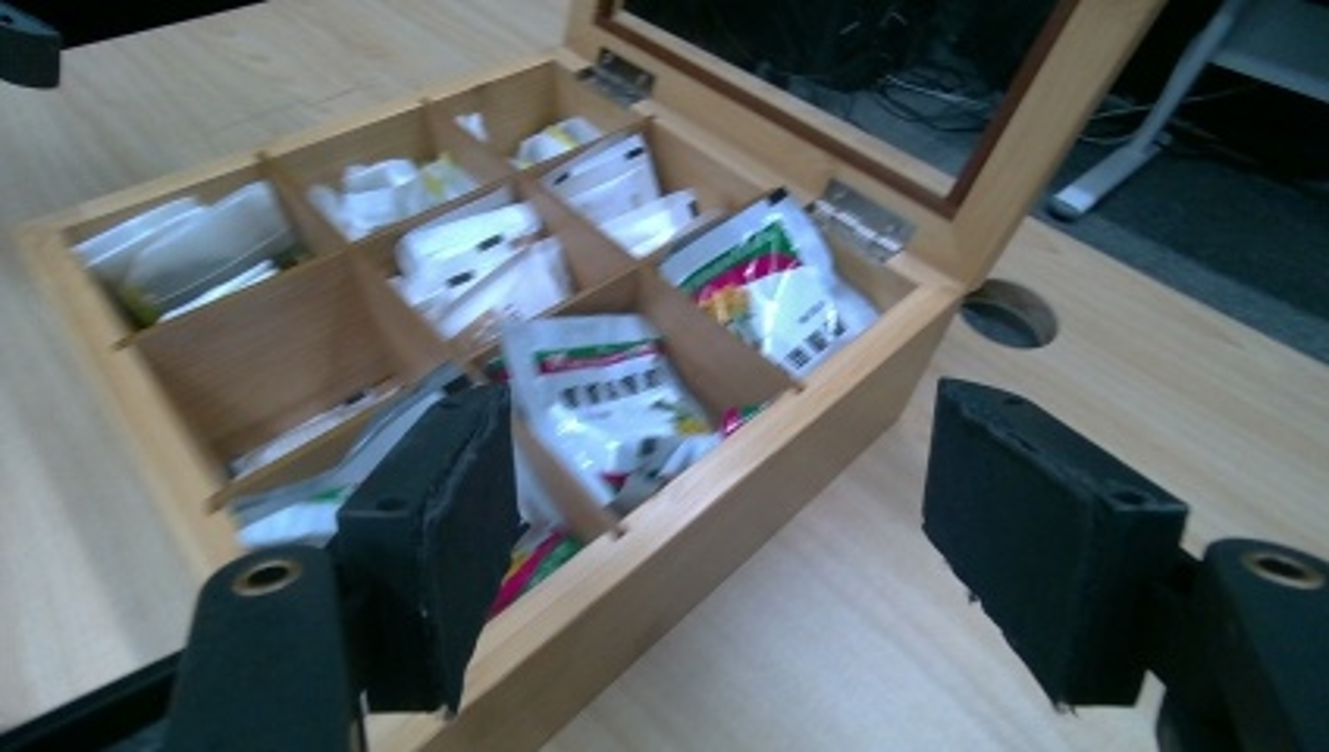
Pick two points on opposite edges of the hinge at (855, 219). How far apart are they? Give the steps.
Physical size ≈ 3.6 cm
Edge pixels: (821, 198), (901, 247)
Apparent size = √((901 − 821)² + (247 − 198)²) = 94 px
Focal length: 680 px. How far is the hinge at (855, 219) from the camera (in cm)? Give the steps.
Distance = focal length × physical size / apparent size = 680 × 3.6 / 94 = 26.0 cm
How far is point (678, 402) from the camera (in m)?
0.220
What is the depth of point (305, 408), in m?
0.253
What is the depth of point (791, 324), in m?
0.242
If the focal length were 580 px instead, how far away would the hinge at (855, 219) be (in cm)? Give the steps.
Distance = focal length × physical size / apparent size = 580 × 3.6 / 94 = 22.2 cm
